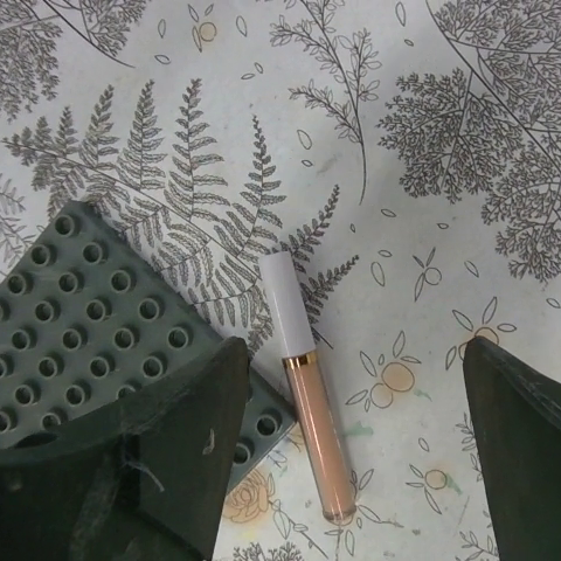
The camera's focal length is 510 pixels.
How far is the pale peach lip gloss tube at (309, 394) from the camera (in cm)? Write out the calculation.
Real size ~ 10.7 cm
Edges: (271, 254), (344, 520)
Size in the image = sqrt((344 - 271)**2 + (520 - 254)**2) = 276 px
Distance = focal length * real size / size in the image = 510 * 10.7 / 276 = 19.8 cm
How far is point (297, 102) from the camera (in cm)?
19.7
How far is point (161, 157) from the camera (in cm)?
20.5
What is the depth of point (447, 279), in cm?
19.4
